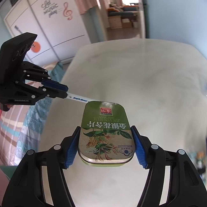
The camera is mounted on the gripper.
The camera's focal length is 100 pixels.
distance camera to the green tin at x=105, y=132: 103 mm.
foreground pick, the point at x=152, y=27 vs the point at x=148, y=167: The point at x=148, y=167.
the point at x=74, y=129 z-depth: 227 mm.
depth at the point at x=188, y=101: 184 mm.
